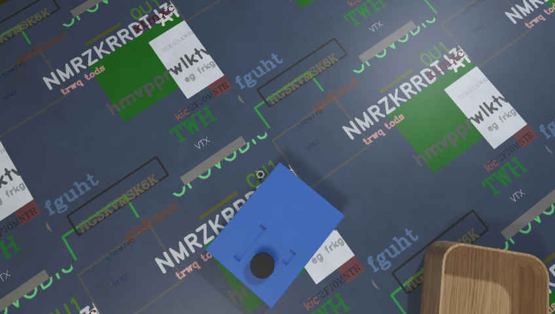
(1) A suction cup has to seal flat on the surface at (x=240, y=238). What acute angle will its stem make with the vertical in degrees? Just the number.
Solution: 0
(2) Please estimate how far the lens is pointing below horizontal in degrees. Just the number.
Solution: 80
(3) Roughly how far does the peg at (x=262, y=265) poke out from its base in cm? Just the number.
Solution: 1.1
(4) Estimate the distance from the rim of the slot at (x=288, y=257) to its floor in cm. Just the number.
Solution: 0.3
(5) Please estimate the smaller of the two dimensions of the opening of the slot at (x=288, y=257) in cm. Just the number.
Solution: 0.7
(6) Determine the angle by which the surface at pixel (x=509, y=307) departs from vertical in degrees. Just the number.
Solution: 90
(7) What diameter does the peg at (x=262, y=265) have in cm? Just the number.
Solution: 2.8
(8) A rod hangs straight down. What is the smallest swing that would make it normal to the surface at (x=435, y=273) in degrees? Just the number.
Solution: 90
